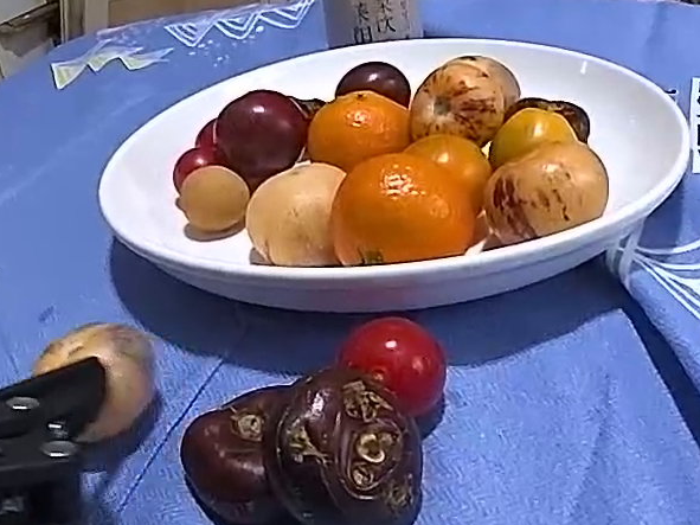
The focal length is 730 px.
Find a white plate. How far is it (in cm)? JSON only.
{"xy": [637, 120], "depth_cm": 30.8}
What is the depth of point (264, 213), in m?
0.259
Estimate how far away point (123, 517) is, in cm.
19.5
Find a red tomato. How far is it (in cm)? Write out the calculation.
Pixel: (393, 350)
Opposite edges: (358, 328), (443, 391)
Apparent span = √((443 - 358)² + (391 - 328)²) = 106 px
Physical span ≈ 3.0 cm
Distance from the camera = focal length · physical span / apparent span = 730 · 3.0 / 106 = 20.7 cm
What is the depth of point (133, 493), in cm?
20.2
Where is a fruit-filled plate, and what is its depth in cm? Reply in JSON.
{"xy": [421, 173], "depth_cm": 22.7}
